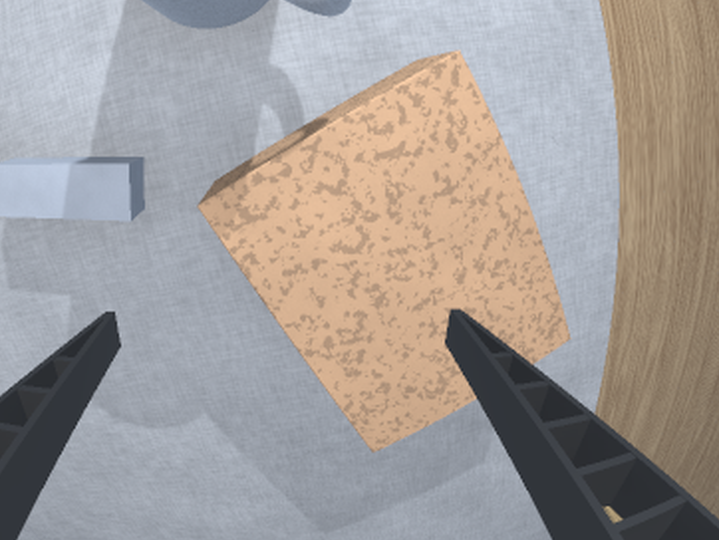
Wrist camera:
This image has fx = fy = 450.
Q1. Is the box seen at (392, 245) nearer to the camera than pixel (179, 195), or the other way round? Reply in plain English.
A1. Between pixel (179, 195) and the box seen at (392, 245), the one closer to the camera is the box seen at (392, 245).

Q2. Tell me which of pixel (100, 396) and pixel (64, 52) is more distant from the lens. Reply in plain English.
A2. In terms of distance to the camera, between pixel (100, 396) and pixel (64, 52) the larger belongs to pixel (100, 396).

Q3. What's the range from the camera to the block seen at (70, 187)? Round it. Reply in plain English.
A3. From the lens, the block seen at (70, 187) is about 20 cm away.

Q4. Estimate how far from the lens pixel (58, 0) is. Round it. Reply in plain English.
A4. The depth at pixel (58, 0) is 18 cm.

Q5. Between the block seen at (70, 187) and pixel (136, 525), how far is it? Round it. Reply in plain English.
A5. Between pixel (136, 525) and the block seen at (70, 187), the distance is 32 cm.

